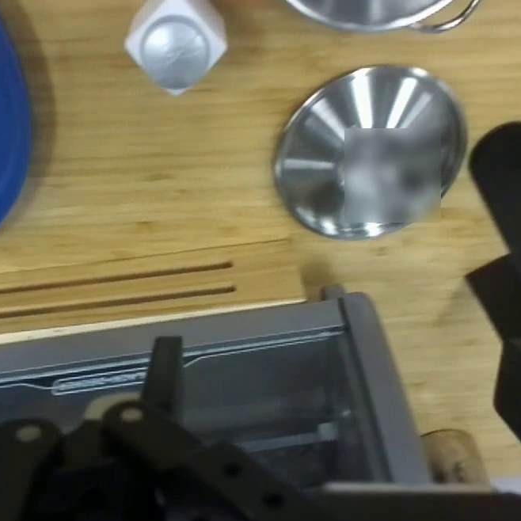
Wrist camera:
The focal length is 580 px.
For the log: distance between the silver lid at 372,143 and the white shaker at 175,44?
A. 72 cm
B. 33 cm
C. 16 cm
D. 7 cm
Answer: C.
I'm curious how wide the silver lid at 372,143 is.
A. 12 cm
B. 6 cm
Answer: A.
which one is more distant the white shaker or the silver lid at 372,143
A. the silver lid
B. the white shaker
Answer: A.
